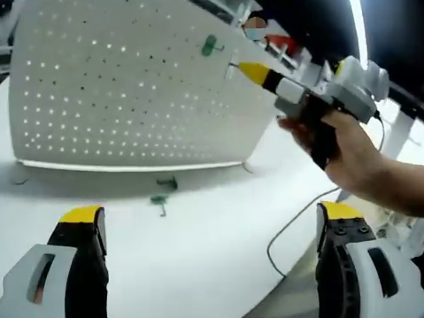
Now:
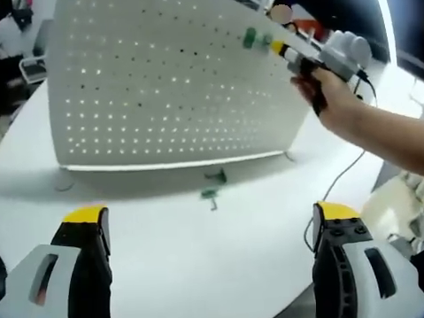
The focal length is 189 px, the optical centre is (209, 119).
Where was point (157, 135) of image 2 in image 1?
[110, 137]
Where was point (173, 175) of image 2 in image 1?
[123, 179]
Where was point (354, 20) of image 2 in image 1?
[328, 39]
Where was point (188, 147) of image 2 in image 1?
[140, 151]
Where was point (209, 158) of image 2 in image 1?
[162, 164]
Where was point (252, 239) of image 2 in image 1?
[201, 249]
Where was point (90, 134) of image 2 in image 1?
[45, 130]
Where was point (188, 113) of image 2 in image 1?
[143, 118]
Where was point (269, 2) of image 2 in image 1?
[245, 15]
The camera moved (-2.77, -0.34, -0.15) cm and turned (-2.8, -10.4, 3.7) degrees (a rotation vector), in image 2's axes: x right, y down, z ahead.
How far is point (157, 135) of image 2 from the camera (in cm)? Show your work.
In image 1: (110, 137)
Lens distortion: too large to triangulate
Estimated depth ≈ 35.8 cm
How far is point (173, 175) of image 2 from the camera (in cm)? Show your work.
In image 1: (123, 179)
Lens distortion: too large to triangulate
Estimated depth ≈ 39.5 cm
